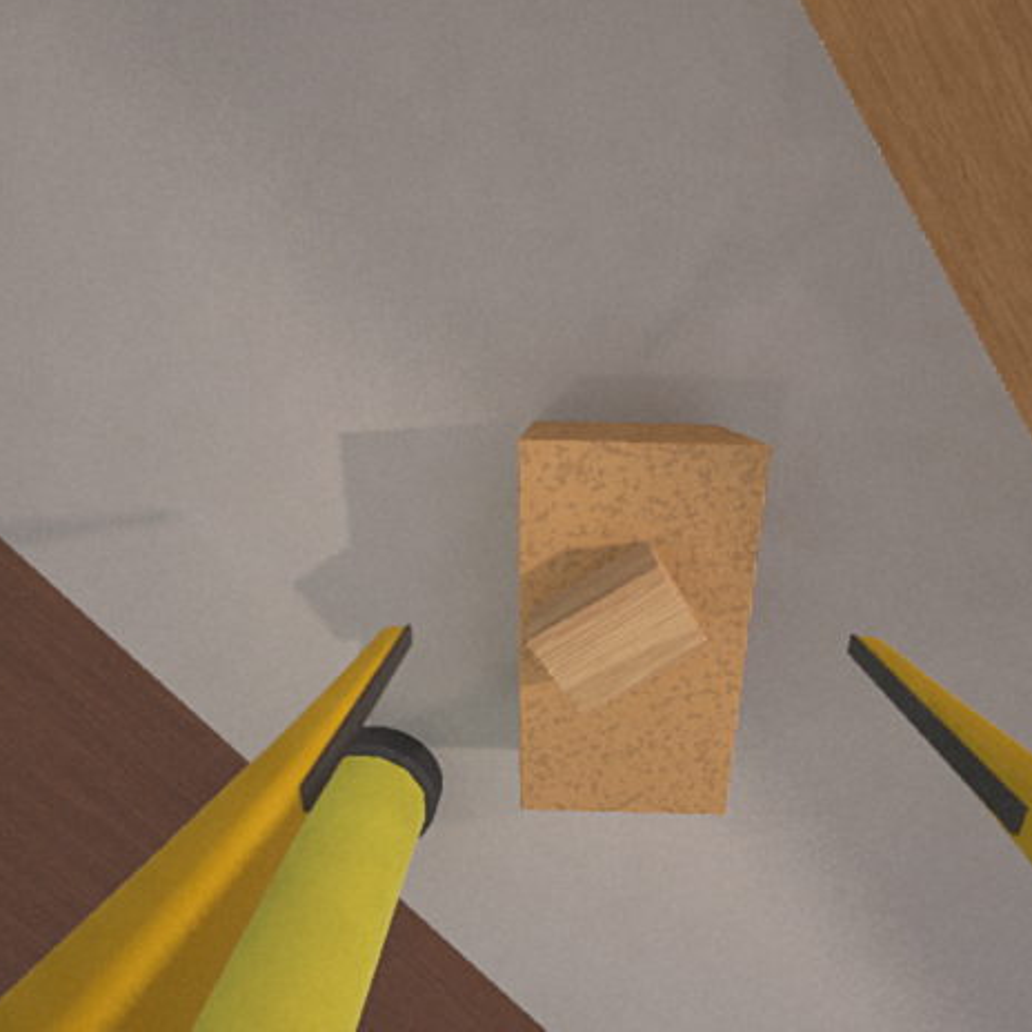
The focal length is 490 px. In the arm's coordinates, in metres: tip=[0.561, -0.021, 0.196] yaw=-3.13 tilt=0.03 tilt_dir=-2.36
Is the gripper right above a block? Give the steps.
Block: at (614, 630)
Going straight down, the gripper lands at: (599, 499)
Offset right in the image ≈ 0.005 m
Offset up in the image ≈ -0.046 m
Image right, in the arm's axes = (cos(yaw), sin(yaw)) = (cos(-3.13), sin(-3.13)) = (-1.000, -0.012)
Image up, in the arm's axes = (-sin(yaw), cos(yaw)) = (0.012, -1.000)
Move = offset right * image right + offset up * image up = 0.005 * (-1.000, -0.012) + (-0.046) * (0.012, -1.000) = (-0.006, 0.046) m
Target = tip + move = (0.561, -0.021) + (-0.006, 0.046) = (0.555, 0.025) m
Length of the move = sqrt((-0.006)^2 + 0.046^2) = 0.046 m
Lined up (within 0.02 m)? 0.046 >= 0.02, so no
